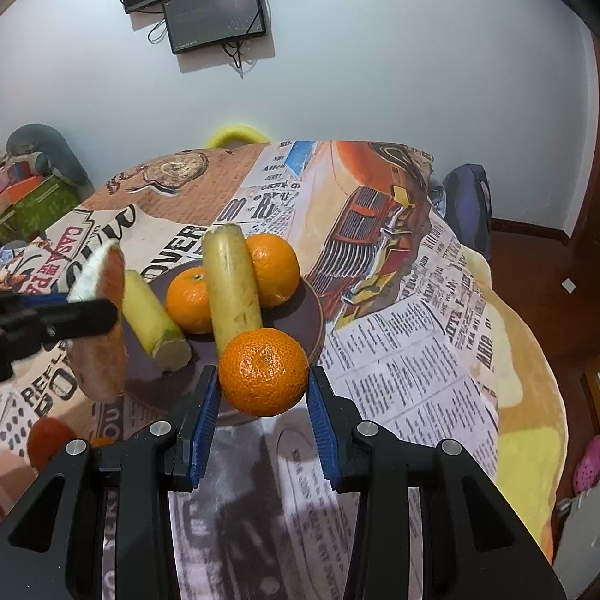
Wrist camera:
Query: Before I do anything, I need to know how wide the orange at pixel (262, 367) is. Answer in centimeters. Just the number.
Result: 3.5
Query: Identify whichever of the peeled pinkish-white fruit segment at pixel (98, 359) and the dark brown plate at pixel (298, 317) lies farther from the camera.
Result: dark brown plate
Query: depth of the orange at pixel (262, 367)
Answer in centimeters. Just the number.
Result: 10.4
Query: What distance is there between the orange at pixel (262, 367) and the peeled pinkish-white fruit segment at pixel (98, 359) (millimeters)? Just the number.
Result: 88
